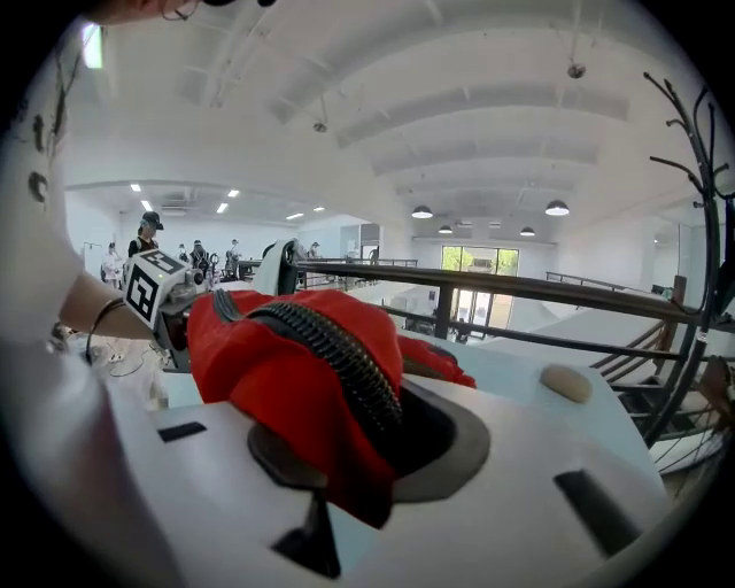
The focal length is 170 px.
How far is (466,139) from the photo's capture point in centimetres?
274.6

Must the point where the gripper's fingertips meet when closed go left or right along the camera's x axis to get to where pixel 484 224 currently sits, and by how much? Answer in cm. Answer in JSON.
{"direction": "right", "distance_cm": 447.8}

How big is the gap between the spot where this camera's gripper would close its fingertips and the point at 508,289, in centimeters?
74.6

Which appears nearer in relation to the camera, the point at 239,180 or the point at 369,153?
the point at 239,180

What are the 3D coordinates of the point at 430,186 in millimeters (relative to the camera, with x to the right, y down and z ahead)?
(1952, -3266, 4909)

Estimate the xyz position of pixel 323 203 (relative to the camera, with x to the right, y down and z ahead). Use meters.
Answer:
(-1.105, -2.016, 3.809)

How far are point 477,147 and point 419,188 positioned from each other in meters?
2.370

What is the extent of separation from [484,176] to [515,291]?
5245mm

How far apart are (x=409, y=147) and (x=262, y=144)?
3.243 metres

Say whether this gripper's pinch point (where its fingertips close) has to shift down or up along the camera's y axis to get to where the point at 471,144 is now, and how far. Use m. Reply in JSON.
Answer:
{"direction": "up", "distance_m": 3.278}

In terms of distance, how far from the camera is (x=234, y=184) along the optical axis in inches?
87.36

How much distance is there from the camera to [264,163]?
2.446 meters

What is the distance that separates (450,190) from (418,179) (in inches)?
41.92

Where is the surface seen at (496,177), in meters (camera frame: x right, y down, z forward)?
(3.567, -3.101, 3.671)

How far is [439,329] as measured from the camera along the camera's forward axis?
29.79 inches

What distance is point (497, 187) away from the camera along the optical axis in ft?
13.251

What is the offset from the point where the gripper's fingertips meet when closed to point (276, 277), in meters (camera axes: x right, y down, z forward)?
(-0.544, -0.116, 0.837)

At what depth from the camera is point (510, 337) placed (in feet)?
2.024

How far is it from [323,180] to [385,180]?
7.863 feet

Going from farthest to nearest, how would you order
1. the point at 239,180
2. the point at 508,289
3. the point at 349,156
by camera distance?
1. the point at 349,156
2. the point at 239,180
3. the point at 508,289

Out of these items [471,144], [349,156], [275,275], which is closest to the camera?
[275,275]

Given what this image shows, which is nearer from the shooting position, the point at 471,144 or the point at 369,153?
the point at 471,144

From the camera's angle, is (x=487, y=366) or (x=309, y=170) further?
(x=309, y=170)

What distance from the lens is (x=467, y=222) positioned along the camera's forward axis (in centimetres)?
614.1

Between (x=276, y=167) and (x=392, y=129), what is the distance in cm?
249.7

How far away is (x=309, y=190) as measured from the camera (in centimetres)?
339.1

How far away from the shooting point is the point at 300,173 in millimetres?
3067
